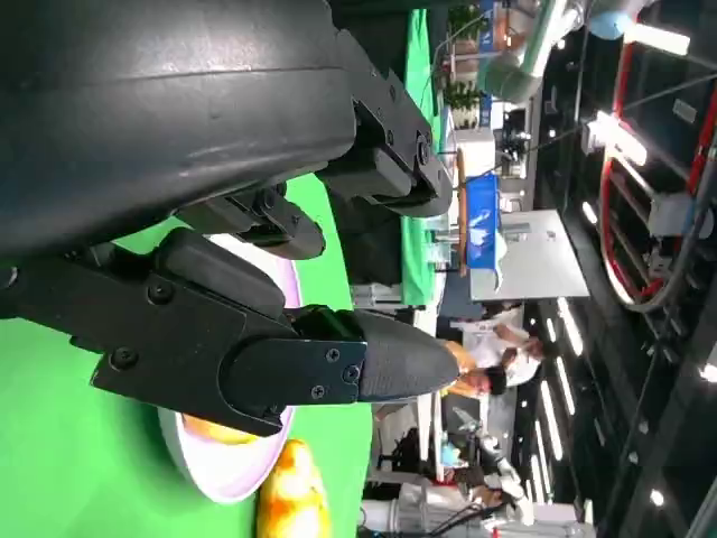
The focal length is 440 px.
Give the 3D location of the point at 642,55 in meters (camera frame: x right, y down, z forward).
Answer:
(3.297, -2.565, 5.173)

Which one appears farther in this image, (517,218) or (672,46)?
(672,46)

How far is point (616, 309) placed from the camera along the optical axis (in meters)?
5.36

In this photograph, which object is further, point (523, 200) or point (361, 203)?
point (523, 200)

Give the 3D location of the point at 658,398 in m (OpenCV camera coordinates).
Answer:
(2.865, 1.252, 4.259)

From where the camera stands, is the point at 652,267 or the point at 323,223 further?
the point at 652,267

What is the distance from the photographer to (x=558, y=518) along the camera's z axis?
8.511 ft

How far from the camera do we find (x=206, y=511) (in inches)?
11.57

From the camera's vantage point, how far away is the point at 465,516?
248.5 cm

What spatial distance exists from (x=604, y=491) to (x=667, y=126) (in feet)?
14.21

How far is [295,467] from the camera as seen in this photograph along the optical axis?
1.252 ft

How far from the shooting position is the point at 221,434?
0.865 ft

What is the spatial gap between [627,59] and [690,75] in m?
0.96

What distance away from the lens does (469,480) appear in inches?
114.61

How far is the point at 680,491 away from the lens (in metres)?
3.80

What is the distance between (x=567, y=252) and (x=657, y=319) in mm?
3719

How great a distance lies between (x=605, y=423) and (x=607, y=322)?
4.022 feet

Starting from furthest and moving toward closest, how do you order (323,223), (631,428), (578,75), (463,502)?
(578,75) > (631,428) > (463,502) > (323,223)

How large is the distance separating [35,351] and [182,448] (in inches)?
3.53

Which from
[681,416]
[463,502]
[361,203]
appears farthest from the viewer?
[681,416]

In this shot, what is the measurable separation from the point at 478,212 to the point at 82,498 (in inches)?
40.57

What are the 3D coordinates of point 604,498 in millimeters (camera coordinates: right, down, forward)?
(2877, 2742, 5234)

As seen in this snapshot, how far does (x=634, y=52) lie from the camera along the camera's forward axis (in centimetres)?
528.5
